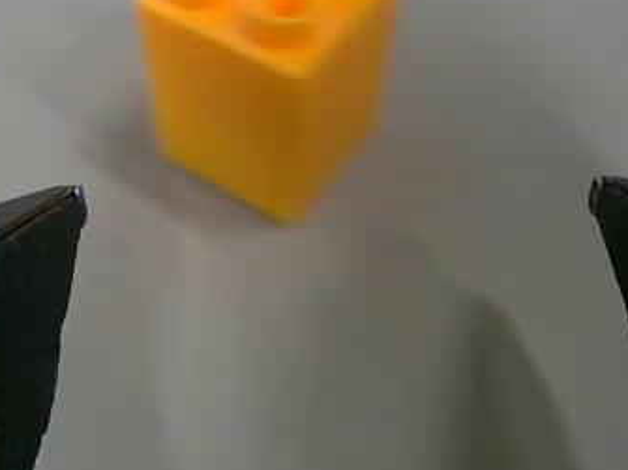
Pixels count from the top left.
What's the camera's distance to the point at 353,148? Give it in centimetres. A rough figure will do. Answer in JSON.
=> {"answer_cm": 14}
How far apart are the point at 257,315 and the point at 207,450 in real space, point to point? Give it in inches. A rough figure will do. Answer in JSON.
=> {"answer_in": 1}
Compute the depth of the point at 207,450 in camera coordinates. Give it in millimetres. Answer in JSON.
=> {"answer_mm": 111}
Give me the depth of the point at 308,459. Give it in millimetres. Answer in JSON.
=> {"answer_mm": 112}
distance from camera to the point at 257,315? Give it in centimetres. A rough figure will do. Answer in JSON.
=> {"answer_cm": 13}
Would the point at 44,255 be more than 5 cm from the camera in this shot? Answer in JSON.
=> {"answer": true}
